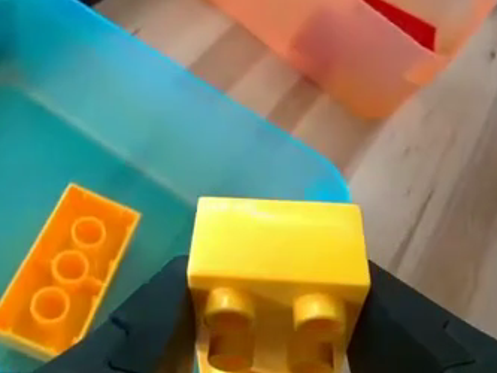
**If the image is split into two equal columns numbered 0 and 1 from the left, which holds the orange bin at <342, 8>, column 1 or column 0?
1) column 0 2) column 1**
2

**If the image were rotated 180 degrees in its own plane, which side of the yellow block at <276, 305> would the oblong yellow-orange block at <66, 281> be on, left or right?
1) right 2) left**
1

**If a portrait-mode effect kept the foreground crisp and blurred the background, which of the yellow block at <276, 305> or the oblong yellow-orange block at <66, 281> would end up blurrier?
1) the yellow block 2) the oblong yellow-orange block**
2

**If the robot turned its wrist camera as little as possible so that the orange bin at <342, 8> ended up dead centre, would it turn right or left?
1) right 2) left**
1

